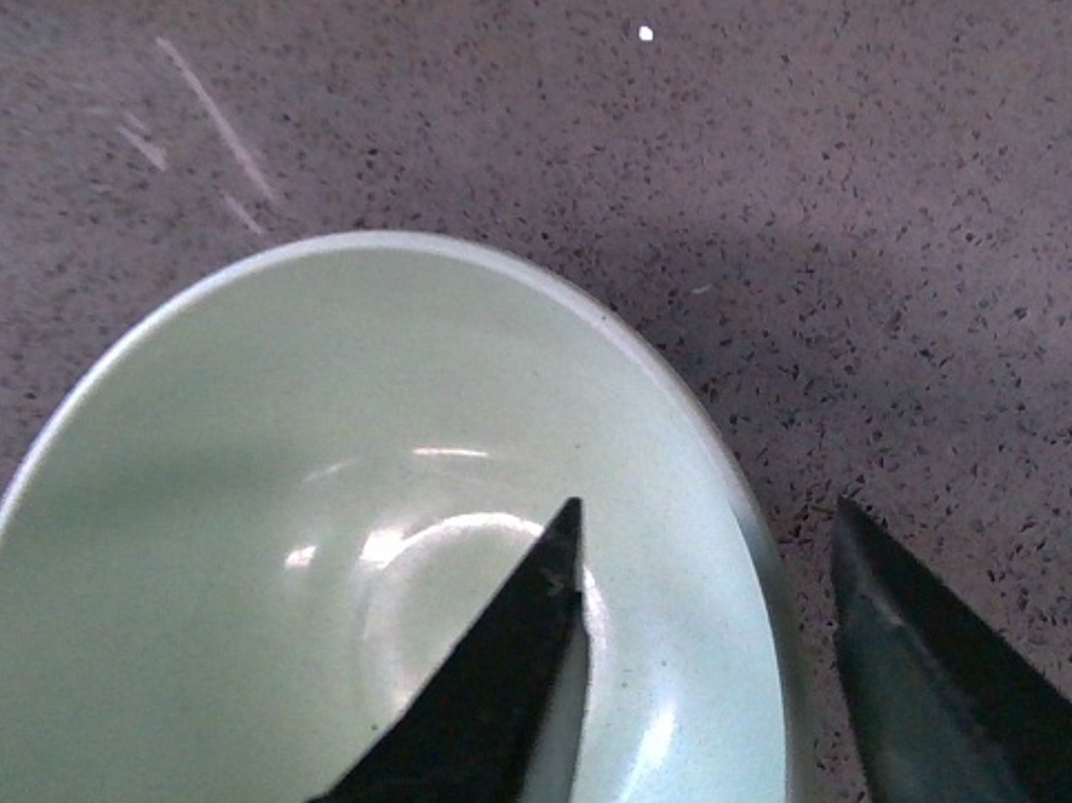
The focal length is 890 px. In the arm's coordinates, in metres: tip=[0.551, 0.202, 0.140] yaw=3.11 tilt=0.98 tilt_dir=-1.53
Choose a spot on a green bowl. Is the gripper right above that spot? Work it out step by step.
Green bowl: at (278, 500)
Going straight down, the gripper lands at: (695, 603)
Error right in the image ≈ -0.075 m
Error up in the image ≈ 0.016 m
Image right, in the arm's axes = (cos(yaw), sin(yaw)) = (cos(3.11), sin(3.11)) = (-1.000, 0.032)
Image up, in the arm's axes = (-sin(yaw), cos(yaw)) = (-0.032, -1.000)
Move = error right × image right + error up × image up = -0.075 × (-1.000, 0.032) + 0.016 × (-0.032, -1.000) = (0.074, -0.018) m
Goal = tip + move = (0.551, 0.202) + (0.074, -0.018) = (0.625, 0.184) m
Distance to move = √(0.074² + (-0.018)²) = 0.076 m
Lined up (within 0.02 m)? 0.076 ≥ 0.02, so no
